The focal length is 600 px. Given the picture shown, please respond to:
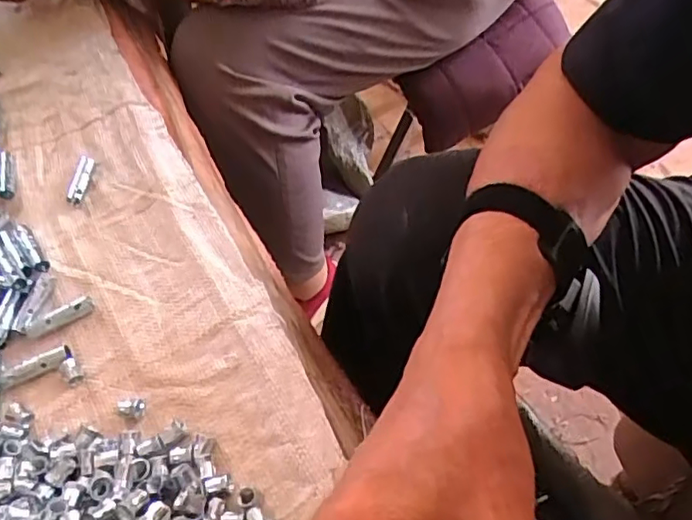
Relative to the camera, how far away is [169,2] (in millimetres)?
582

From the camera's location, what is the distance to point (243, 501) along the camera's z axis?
30.1 centimetres

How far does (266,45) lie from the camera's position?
56.3 cm

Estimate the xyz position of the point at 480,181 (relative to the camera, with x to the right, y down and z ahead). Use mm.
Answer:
(72, -42, 319)

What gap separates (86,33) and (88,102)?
99 millimetres

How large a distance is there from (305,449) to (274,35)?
1.329ft

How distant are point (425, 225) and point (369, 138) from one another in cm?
67.9

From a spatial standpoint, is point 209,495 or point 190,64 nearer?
point 209,495

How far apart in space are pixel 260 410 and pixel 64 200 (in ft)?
0.78

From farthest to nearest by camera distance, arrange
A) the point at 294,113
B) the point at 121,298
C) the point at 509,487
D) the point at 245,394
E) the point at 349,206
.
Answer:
the point at 349,206 → the point at 294,113 → the point at 121,298 → the point at 245,394 → the point at 509,487

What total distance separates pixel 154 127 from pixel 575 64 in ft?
1.01

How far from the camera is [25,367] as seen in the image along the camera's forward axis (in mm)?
356

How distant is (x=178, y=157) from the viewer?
445 millimetres

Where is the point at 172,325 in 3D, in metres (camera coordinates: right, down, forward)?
(-0.106, 0.040, 0.371)

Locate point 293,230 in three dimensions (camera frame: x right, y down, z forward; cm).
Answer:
(-6.4, -3.7, 73.8)

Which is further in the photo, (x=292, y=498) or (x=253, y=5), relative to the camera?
(x=253, y=5)

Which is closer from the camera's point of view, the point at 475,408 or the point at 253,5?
the point at 475,408

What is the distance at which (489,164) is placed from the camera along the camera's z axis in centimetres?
32.5

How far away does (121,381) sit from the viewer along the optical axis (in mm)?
356

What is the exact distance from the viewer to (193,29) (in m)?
0.56

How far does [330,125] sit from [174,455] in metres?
0.70

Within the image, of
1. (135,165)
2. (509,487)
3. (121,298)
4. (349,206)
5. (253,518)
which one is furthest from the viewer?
(349,206)

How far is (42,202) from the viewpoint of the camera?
44.2cm
